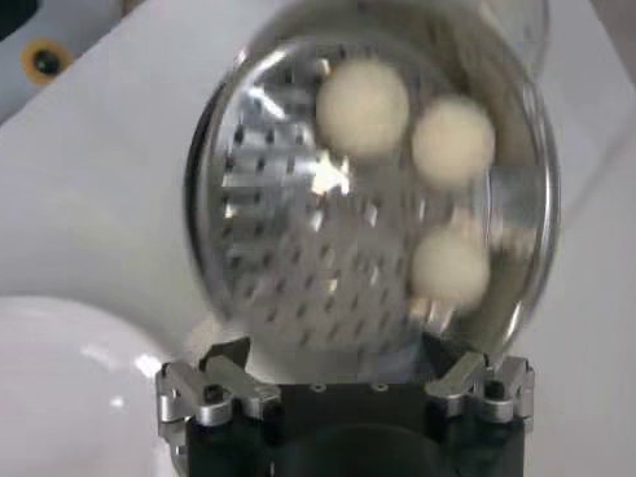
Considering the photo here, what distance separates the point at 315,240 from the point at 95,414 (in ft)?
0.928

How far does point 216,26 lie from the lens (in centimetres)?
45.8

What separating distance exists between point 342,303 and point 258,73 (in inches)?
7.76

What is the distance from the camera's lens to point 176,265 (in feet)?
1.471

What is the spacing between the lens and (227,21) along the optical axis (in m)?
0.462

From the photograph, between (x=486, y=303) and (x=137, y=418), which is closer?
(x=486, y=303)

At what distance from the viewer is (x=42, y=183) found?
0.398m

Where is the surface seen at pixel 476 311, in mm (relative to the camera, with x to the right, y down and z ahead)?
(143, 66, 384)

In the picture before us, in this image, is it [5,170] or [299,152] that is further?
[5,170]

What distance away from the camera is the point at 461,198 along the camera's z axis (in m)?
0.403

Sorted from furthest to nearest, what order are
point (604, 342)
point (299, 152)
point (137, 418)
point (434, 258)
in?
point (604, 342), point (137, 418), point (434, 258), point (299, 152)

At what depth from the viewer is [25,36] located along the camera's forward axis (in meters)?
0.800

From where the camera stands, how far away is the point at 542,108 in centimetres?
34.2

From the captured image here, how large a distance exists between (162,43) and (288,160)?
214 millimetres

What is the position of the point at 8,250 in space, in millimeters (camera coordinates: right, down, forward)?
(-285, 11, 389)

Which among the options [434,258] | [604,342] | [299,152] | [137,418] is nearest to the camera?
[299,152]

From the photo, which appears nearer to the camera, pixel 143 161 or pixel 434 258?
pixel 434 258

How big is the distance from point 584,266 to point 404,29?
0.459 meters

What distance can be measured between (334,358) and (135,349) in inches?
7.91

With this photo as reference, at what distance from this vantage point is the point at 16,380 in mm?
388

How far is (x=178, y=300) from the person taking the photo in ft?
1.474

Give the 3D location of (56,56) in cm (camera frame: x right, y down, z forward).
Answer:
(-50.2, -34.9, 81.8)

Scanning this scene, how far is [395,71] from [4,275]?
0.393 metres
